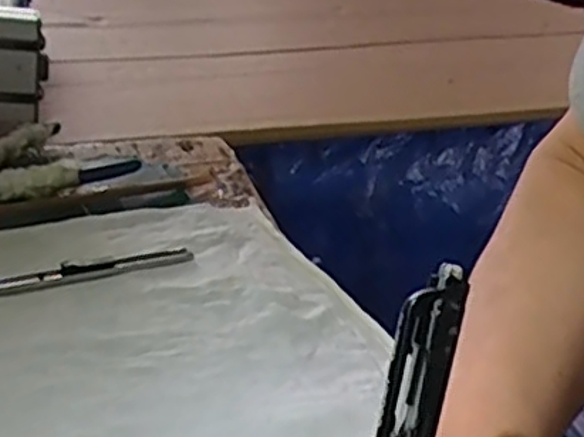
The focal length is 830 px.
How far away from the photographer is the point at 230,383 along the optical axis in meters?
0.364

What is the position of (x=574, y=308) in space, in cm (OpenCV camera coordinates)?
(10.8, 3.5, 32.2)

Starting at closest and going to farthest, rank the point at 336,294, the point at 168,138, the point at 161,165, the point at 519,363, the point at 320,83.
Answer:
the point at 519,363, the point at 336,294, the point at 161,165, the point at 168,138, the point at 320,83

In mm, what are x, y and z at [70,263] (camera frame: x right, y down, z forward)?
(-119, 24, 439)

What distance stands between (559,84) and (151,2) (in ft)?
1.982

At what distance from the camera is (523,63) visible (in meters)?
1.027

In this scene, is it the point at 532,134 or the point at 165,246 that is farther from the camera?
the point at 532,134

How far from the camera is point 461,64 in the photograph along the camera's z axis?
1000mm

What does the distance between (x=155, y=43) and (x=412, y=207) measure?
17.53 inches

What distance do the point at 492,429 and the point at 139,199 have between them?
31.3cm

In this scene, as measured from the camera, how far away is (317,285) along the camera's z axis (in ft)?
1.465

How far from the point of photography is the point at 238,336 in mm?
395

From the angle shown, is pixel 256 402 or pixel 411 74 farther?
pixel 411 74

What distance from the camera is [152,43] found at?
40.55 inches

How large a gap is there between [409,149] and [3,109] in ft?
1.140

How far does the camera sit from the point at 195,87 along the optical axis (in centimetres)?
85.4

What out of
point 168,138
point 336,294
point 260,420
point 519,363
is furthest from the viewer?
point 168,138

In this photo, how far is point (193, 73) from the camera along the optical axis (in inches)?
35.48

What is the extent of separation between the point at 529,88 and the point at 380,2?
36.5 cm

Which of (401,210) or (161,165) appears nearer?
(161,165)

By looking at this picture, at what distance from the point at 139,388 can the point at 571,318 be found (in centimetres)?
18.0

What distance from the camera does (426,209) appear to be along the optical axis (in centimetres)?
75.3

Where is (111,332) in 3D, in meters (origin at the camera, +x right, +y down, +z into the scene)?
(-0.086, 0.055, 0.393)
